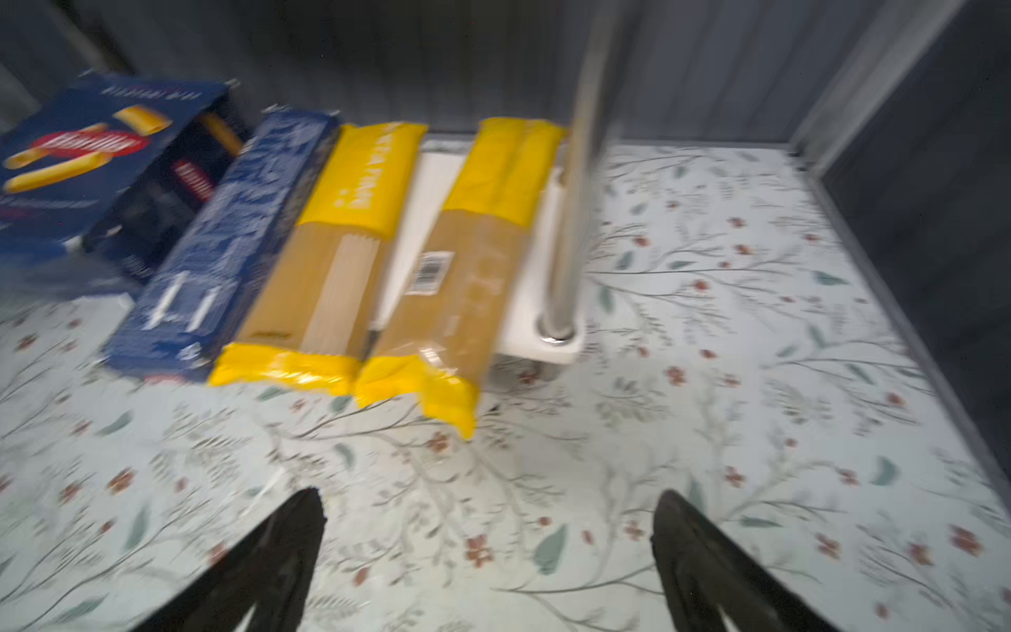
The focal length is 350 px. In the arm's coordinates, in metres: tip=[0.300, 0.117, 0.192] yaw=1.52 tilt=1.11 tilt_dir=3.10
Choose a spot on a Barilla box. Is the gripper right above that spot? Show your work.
Barilla box: pixel (114, 163)
Spot straight below the gripper: (495, 565)
Gap right in the picture ~ -0.287 m
Gap up in the picture ~ 0.224 m
Picture right, in the arm's axes = (cos(yaw), sin(yaw)) = (cos(1.52), sin(1.52)) = (0.051, 0.999)
Picture up, in the arm's axes = (-sin(yaw), cos(yaw)) = (-0.999, 0.051)
Move = gap right * picture right + gap up * picture up = -0.287 * (0.051, 0.999) + 0.224 * (-0.999, 0.051) = (-0.238, -0.275) m
Target = tip + move = (0.300, 0.117) + (-0.238, -0.275) = (0.062, -0.158) m
Distance to move = sqrt((-0.238)**2 + (-0.275)**2) = 0.364 m
Lined up (within 0.02 m)? 0.364 >= 0.02, so no
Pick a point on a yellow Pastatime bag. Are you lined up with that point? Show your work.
Yellow Pastatime bag: pixel (300, 343)
Spot straight below the gripper: (495, 565)
Gap right in the picture ~ -0.129 m
Gap up in the picture ~ 0.108 m
Picture right, in the arm's axes = (cos(yaw), sin(yaw)) = (cos(1.52), sin(1.52)) = (0.051, 0.999)
Picture up, in the arm's axes = (-sin(yaw), cos(yaw)) = (-0.999, 0.051)
Move = gap right * picture right + gap up * picture up = -0.129 * (0.051, 0.999) + 0.108 * (-0.999, 0.051) = (-0.114, -0.123) m
Target = tip + move = (0.300, 0.117) + (-0.114, -0.123) = (0.186, -0.006) m
Distance to move = sqrt((-0.114)**2 + (-0.123)**2) = 0.168 m
Lined up (within 0.02 m)? 0.168 >= 0.02, so no
